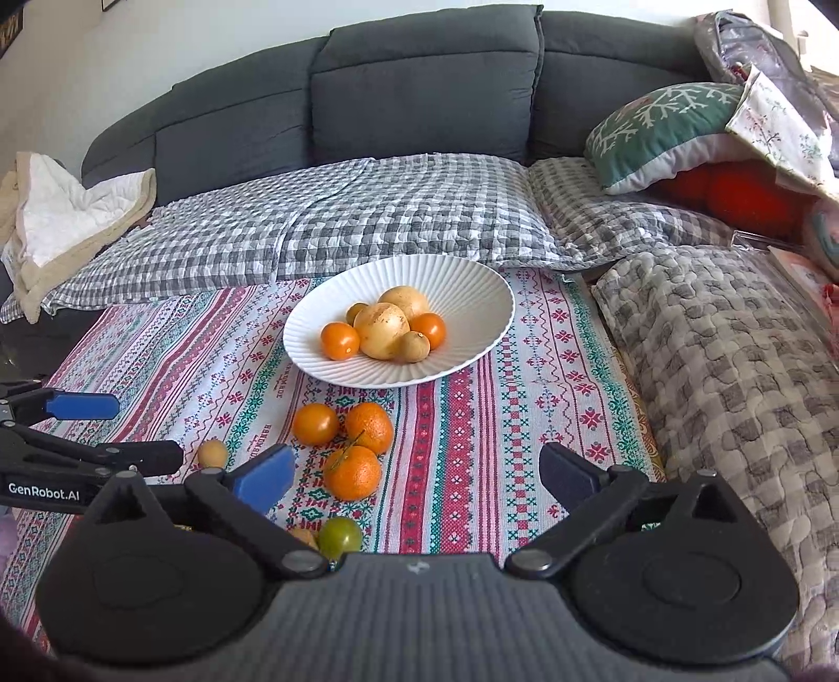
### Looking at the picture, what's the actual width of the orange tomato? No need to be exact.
35 millimetres.

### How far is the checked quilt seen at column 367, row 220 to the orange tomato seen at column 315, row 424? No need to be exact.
318 millimetres.

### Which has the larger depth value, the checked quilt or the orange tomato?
The checked quilt.

